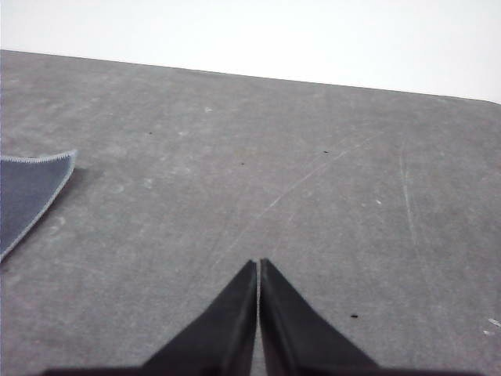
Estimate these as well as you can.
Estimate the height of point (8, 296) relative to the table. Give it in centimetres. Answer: Its height is 0.0 cm.
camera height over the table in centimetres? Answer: It's 20.7 cm up.
